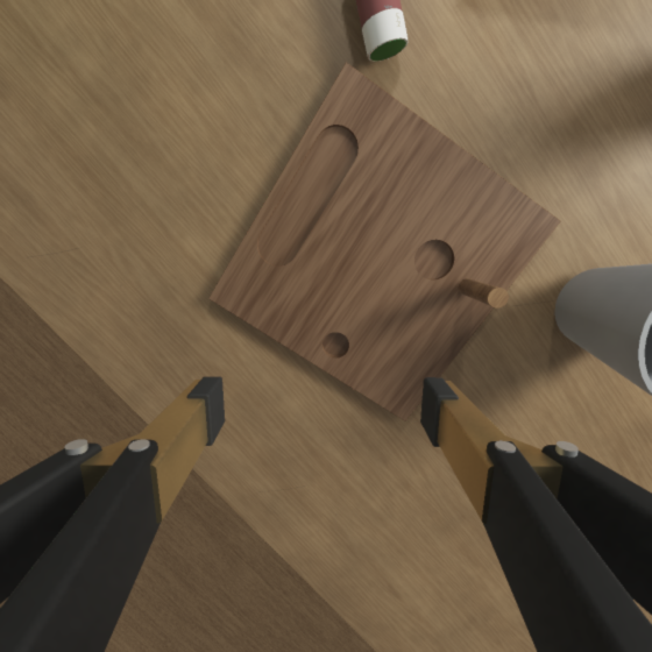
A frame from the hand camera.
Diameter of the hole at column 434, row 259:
3 cm
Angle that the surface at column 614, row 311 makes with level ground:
82°
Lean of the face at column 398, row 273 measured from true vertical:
90°
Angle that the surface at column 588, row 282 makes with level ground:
82°
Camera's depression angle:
77°
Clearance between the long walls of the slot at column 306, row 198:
3 cm
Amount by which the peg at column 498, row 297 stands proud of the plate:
5 cm
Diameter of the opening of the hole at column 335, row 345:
2 cm
